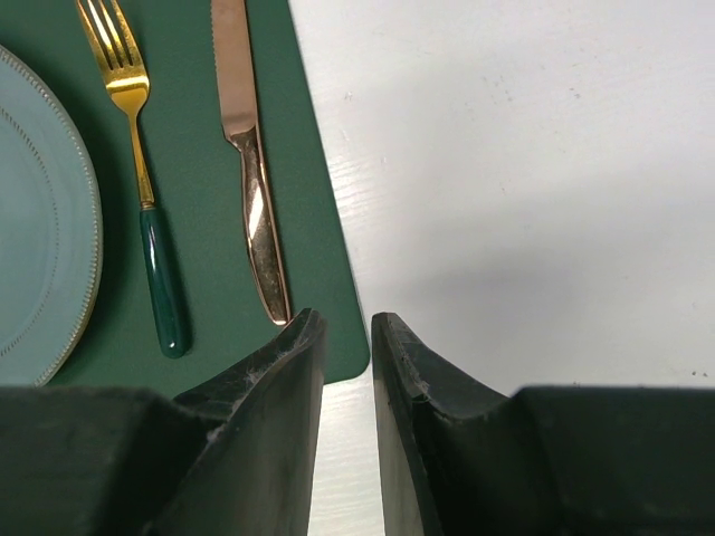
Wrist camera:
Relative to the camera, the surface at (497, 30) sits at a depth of 22.1 cm.
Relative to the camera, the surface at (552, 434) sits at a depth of 3.1 cm.
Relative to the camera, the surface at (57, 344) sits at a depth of 23.0 cm.
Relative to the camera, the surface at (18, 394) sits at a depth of 3.3 cm.
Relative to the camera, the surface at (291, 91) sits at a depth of 22.8 cm.
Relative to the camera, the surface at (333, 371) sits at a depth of 24.1 cm.
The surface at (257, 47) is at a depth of 22.7 cm.
